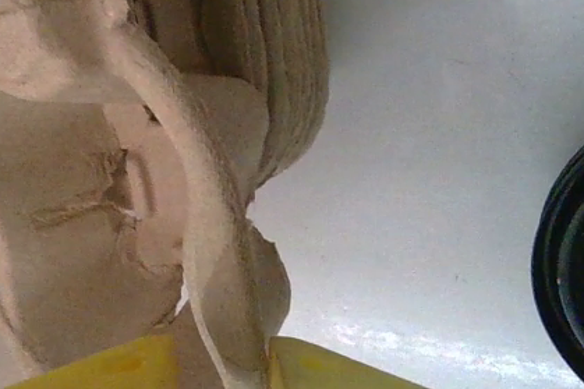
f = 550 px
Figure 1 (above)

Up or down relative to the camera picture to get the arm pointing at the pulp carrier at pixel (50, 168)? up
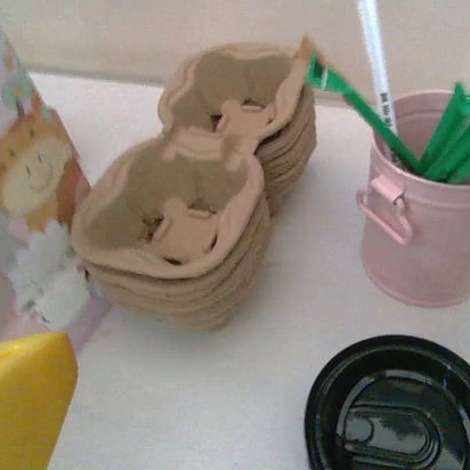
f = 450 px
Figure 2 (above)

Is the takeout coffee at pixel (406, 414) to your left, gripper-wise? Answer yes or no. no
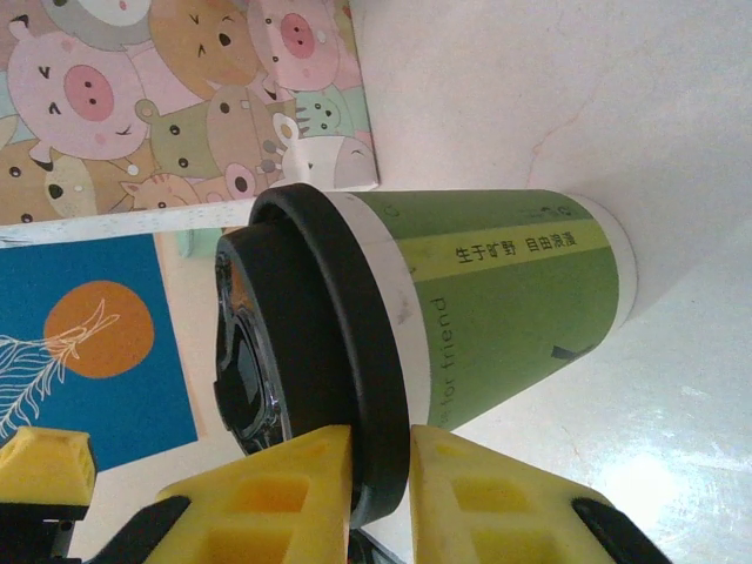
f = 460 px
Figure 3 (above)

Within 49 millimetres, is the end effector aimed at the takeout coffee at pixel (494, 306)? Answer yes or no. yes
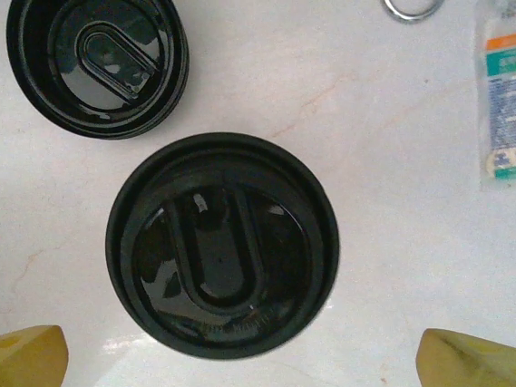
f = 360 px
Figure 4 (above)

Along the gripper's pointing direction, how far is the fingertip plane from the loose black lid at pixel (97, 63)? 144 millimetres
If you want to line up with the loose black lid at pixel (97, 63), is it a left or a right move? left
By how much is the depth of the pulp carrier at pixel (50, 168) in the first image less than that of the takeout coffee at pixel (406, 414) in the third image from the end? 101 millimetres
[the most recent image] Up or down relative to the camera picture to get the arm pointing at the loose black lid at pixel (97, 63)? up
